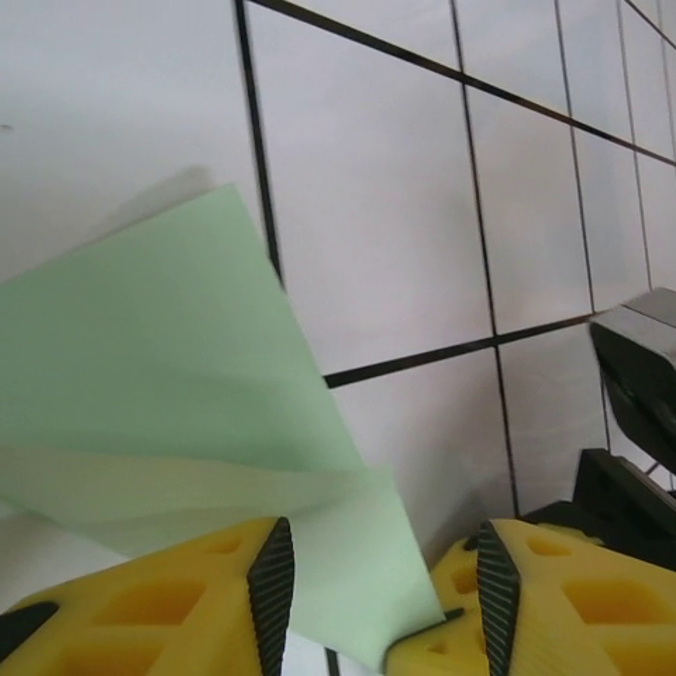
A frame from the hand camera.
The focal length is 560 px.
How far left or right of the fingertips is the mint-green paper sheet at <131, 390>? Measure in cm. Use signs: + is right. -5.1
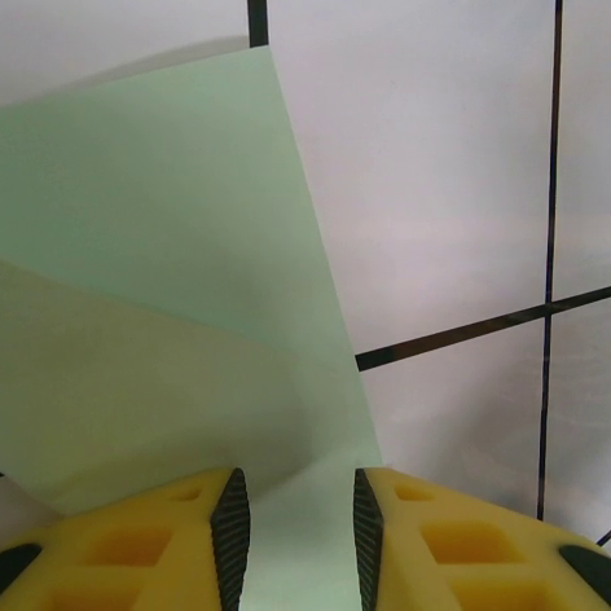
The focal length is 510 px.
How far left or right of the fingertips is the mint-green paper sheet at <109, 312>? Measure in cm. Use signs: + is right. -2.9
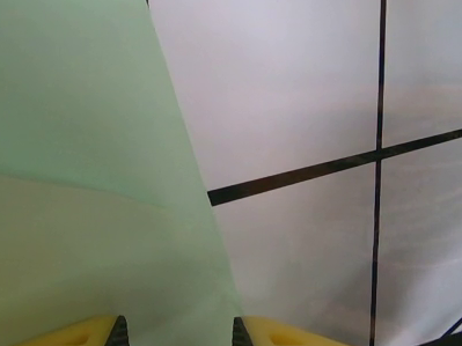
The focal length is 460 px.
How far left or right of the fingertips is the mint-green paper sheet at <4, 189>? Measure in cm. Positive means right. -3.0
